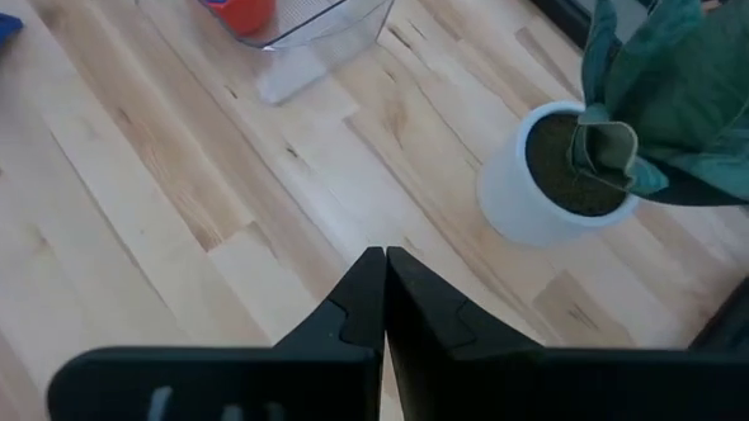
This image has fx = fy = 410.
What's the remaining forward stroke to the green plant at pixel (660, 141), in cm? 11.2
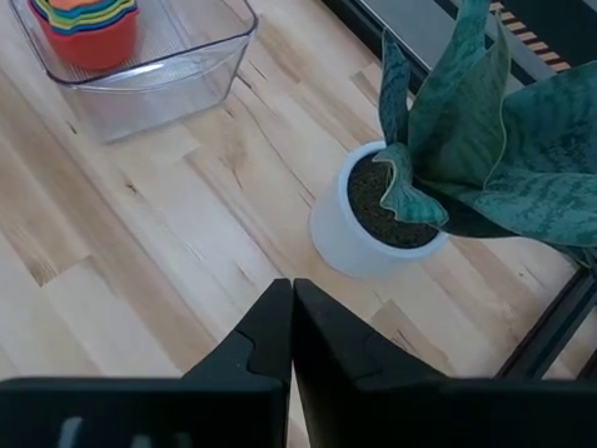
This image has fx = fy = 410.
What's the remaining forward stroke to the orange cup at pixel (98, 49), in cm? 29.2
